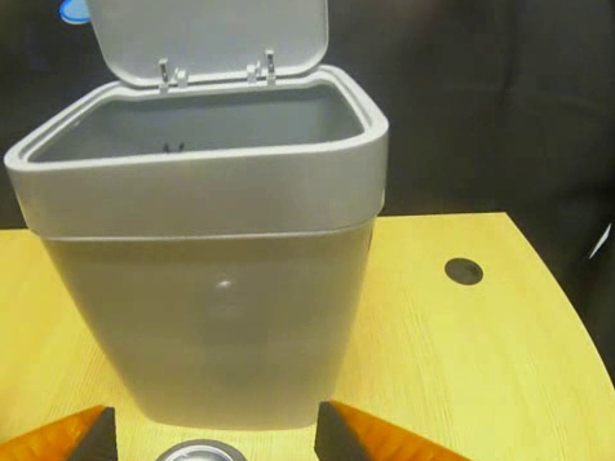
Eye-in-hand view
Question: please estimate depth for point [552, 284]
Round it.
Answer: 51 centimetres

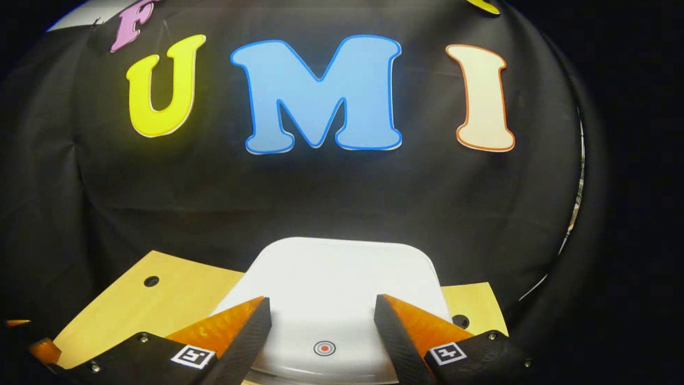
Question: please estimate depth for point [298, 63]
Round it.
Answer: 36 centimetres

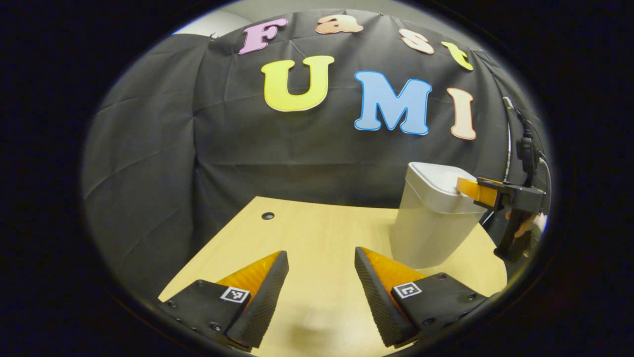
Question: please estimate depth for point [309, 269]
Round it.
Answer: 42 centimetres

